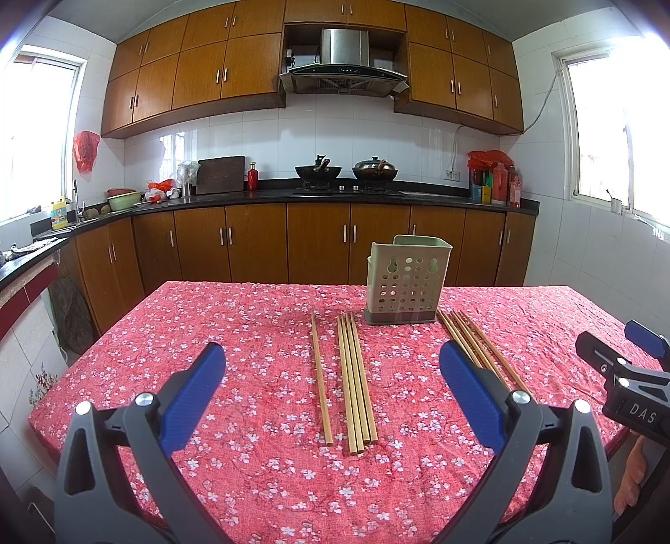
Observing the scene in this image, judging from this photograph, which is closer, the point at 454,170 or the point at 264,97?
the point at 264,97

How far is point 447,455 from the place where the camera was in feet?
0.629

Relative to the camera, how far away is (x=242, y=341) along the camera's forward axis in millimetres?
374

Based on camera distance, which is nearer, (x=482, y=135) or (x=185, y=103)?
(x=185, y=103)

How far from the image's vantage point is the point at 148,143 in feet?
5.556

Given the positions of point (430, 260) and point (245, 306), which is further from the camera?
point (245, 306)

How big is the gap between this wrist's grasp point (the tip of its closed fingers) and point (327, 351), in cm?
24.7

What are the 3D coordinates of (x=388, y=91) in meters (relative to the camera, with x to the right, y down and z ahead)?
(0.420, -1.411, 1.596)

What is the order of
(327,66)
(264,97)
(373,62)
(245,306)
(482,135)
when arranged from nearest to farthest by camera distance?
(245,306) → (327,66) → (264,97) → (373,62) → (482,135)

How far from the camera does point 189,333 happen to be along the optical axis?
0.376 m

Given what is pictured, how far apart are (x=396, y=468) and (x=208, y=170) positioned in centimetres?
218.3

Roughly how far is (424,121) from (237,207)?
167.8 cm

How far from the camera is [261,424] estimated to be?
232 mm

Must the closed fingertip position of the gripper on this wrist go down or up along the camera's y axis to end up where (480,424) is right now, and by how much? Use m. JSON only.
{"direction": "down", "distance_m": 0.017}

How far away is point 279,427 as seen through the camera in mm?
231

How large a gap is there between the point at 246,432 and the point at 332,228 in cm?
139.1

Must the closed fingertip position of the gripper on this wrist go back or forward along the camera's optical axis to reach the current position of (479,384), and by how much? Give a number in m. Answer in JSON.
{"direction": "back", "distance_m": 0.056}

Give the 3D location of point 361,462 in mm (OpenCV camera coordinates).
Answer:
(26, 180, 195)

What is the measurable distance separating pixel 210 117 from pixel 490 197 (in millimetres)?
2468

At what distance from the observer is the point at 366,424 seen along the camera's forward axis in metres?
0.236

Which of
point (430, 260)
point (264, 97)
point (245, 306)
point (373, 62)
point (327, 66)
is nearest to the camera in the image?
point (430, 260)

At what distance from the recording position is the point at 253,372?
0.311 meters

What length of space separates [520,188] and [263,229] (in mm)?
1961

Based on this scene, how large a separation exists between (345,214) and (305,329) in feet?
3.899

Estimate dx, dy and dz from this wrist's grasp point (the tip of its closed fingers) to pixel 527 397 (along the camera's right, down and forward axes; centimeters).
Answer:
(6.5, 0.7, -7.0)

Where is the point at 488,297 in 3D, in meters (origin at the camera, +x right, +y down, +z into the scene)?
(0.374, 0.059, 0.540)

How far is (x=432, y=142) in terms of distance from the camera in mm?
1900
